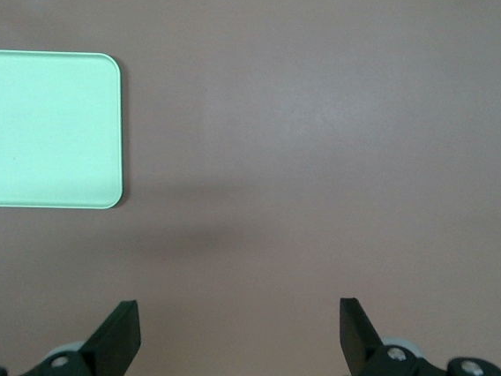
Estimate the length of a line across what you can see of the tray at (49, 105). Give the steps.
Physical span ≈ 26.6 cm
Edge pixels: (49, 52), (49, 206)
Apparent span = 206 - 52 = 154 px
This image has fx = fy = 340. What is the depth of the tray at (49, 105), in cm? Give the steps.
Depth = focal length * physical span / apparent span = 340 * 26.6 / 154 = 58.7 cm
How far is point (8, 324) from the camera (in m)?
0.63
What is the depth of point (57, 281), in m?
0.62
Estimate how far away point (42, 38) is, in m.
0.57
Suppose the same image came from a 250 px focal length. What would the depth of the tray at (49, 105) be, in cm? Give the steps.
Depth = focal length * physical span / apparent span = 250 * 26.6 / 154 = 43.2 cm
